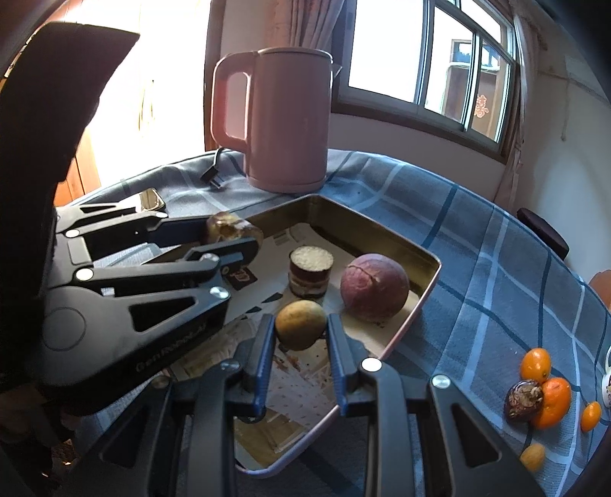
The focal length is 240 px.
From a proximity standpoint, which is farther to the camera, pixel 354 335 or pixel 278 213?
pixel 278 213

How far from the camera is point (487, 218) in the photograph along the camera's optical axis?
271 millimetres

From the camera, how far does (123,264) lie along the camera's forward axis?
0.196m

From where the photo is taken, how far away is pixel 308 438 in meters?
0.073

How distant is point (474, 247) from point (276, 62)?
0.376 metres

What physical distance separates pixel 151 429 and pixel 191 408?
2.0 centimetres

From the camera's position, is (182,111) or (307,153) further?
(182,111)

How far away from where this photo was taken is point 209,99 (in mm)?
788

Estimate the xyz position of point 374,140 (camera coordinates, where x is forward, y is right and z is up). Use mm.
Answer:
(1081, 407, 647)

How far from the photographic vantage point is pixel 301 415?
0.117 m

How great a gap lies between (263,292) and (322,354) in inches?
2.82

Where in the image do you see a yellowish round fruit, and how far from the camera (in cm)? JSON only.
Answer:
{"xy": [300, 323], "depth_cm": 10.5}

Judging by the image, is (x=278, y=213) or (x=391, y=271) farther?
(x=278, y=213)

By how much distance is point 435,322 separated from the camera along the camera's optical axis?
178 mm

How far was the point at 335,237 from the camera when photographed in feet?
0.814

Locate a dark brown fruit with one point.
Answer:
[522,400]

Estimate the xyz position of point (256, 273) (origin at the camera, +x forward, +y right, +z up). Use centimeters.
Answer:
(20.4, -3.7, -1.1)

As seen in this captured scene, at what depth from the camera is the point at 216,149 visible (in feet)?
3.101

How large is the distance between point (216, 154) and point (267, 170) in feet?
0.463
